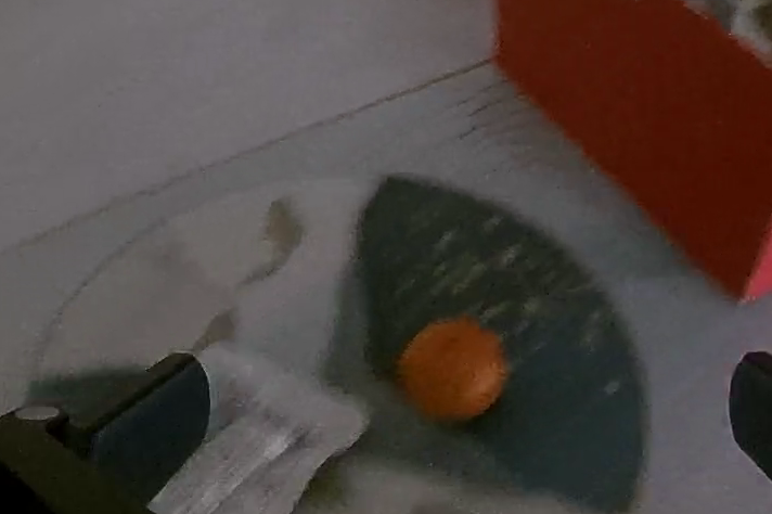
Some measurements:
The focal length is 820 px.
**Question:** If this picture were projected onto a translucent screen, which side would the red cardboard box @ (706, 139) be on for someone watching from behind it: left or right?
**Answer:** left

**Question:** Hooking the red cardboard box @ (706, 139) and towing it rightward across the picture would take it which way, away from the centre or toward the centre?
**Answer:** away from the centre

